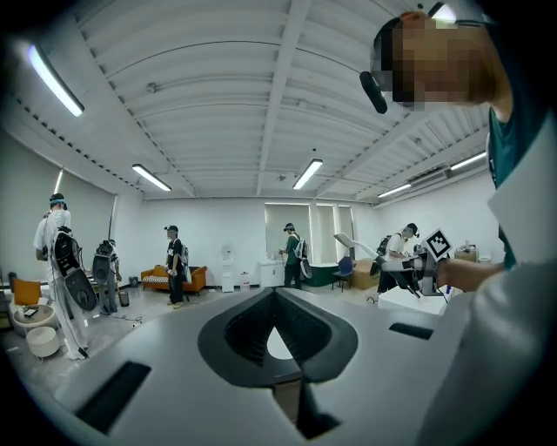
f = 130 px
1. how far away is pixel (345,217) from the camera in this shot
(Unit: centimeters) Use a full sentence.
Pixel (345,217) is at a depth of 468.0 centimeters.
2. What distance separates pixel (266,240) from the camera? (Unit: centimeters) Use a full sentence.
From the lens, pixel (266,240) is about 387.9 centimeters away.
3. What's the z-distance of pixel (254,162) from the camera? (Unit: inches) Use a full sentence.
The camera is separated from pixel (254,162) by 96.6 inches.
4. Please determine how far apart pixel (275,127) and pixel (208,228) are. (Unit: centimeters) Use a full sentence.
Taking depth into account, pixel (275,127) and pixel (208,228) are 309.9 centimeters apart.
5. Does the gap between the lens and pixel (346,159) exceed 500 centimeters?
No
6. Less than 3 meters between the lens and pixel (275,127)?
Yes
